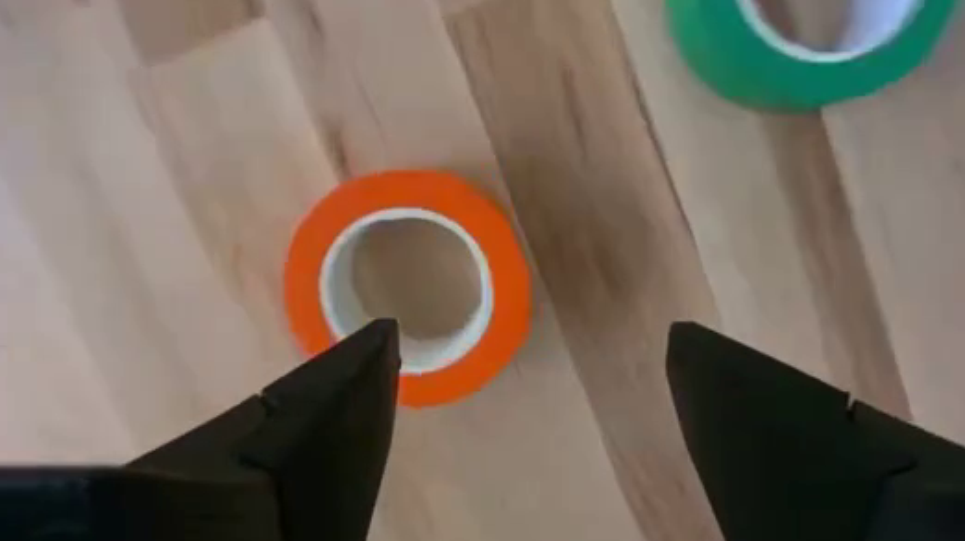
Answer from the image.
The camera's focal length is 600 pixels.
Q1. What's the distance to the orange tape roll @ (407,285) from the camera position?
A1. 17.5 centimeters from the camera.

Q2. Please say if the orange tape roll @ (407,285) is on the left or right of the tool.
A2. Left, judging by the image.

